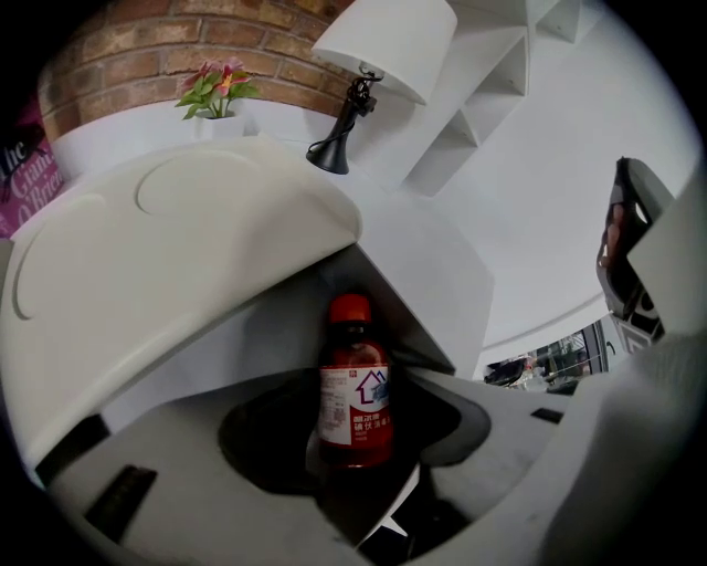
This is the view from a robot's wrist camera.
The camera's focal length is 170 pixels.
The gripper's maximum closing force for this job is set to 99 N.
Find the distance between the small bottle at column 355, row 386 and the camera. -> Approximately 0.081m.
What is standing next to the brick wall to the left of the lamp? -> A small plant with pink flowers and green leaves in a white pot is there.
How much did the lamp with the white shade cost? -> I can't tell the lamp's price from the photo.
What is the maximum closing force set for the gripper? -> The maximum closing force is set to 99 N.
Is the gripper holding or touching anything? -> It appears to have a dark reddish-brown bottle with a red cap between its jaws, though I can't tell for sure whether it is gripping it firmly.
